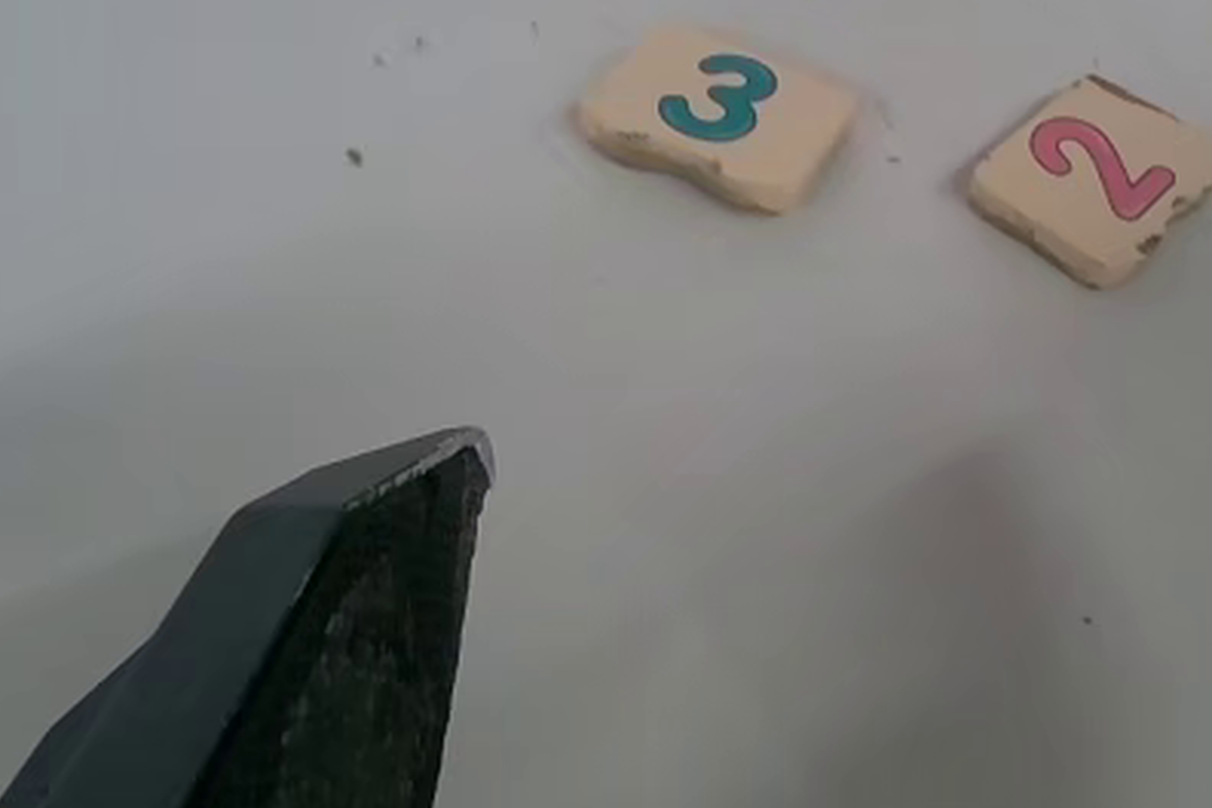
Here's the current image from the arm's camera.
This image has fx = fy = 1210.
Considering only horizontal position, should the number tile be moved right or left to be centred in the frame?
Left.

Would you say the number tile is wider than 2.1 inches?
No.

